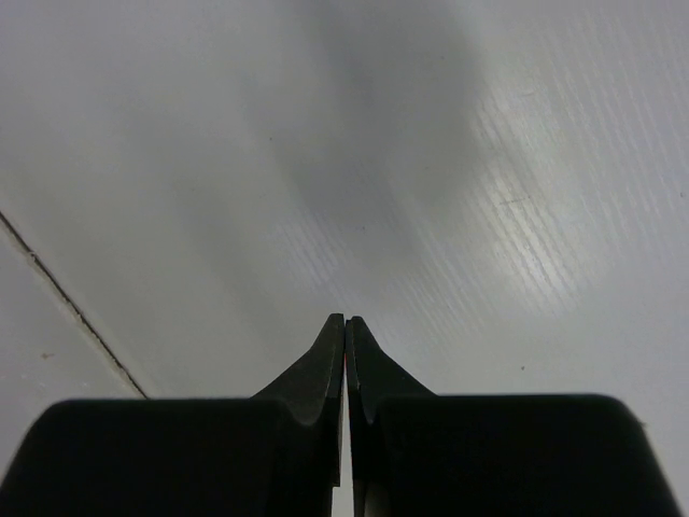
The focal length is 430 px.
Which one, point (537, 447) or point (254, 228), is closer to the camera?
point (537, 447)

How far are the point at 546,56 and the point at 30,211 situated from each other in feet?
0.969

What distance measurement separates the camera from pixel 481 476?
0.030 metres

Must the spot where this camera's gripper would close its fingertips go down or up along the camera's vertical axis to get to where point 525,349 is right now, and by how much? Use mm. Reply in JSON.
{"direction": "down", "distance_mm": 25}

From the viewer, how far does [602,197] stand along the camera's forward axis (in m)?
0.196

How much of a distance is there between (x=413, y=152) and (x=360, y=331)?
0.364 ft

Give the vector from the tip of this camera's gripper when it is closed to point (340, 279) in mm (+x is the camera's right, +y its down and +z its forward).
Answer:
(-4, -13, 85)

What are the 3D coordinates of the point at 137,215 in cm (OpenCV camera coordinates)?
(-12.4, -2.8, 24.3)

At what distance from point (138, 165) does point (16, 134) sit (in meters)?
0.076

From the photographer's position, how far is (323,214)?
0.731 feet

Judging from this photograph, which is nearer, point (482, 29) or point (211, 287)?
point (482, 29)

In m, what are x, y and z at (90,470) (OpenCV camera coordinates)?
(-0.019, 0.015, 0.030)

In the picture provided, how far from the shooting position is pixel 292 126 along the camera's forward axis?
210 mm

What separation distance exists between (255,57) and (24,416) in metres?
0.317

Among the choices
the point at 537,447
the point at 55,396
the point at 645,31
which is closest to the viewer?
the point at 537,447

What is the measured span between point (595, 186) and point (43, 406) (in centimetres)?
38.6

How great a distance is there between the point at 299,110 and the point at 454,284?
0.389 ft

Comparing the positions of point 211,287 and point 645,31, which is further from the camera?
point 211,287

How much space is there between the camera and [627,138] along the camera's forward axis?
18.6cm

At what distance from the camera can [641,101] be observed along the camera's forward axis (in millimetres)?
180

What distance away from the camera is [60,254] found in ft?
0.860

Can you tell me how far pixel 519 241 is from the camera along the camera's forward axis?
20.9 cm

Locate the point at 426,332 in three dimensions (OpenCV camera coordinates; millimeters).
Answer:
(41, 38, 235)

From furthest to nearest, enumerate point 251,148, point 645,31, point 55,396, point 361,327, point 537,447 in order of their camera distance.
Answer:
1. point 55,396
2. point 251,148
3. point 645,31
4. point 361,327
5. point 537,447

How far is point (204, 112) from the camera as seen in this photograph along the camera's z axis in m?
0.216

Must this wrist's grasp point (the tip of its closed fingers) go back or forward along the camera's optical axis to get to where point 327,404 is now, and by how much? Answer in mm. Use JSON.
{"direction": "back", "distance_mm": 73}

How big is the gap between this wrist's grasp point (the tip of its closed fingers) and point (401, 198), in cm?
8.8
